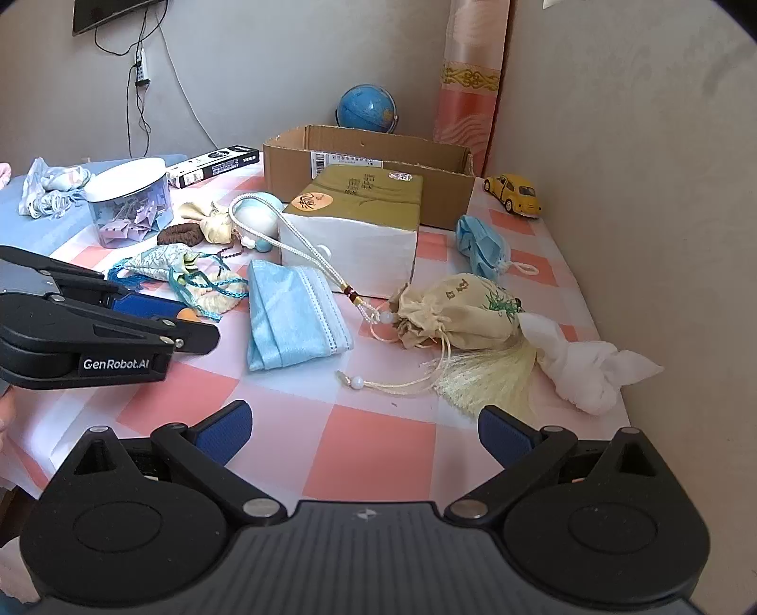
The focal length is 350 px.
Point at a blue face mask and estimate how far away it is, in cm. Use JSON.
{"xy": [298, 323], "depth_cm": 19.5}
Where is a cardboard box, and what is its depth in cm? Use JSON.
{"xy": [293, 156], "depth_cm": 33.6}
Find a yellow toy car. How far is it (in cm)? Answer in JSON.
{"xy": [514, 190], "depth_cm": 41.8}
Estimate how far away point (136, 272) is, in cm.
25.0
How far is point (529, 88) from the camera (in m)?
0.51
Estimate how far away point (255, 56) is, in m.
1.05
